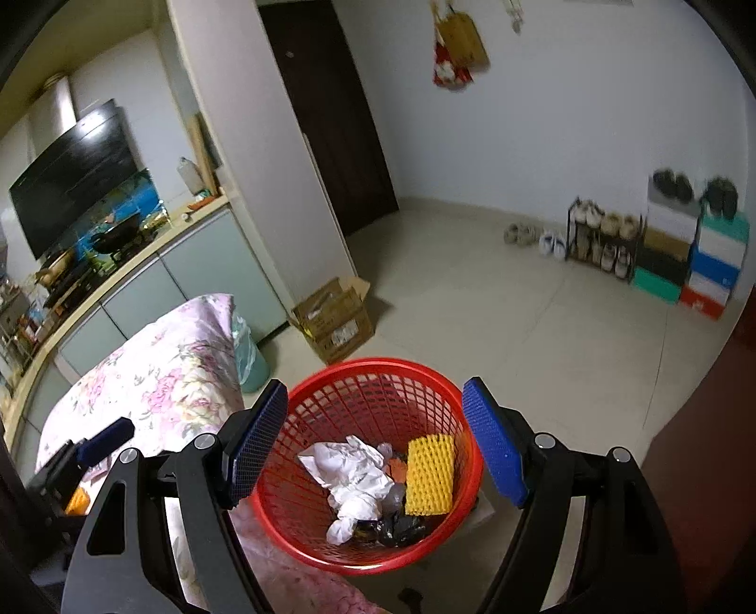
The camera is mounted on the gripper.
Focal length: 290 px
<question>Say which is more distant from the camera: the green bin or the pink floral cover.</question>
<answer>green bin</answer>
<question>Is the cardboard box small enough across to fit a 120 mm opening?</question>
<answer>No</answer>
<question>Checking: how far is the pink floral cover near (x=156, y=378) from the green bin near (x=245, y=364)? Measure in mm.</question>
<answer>833</answer>
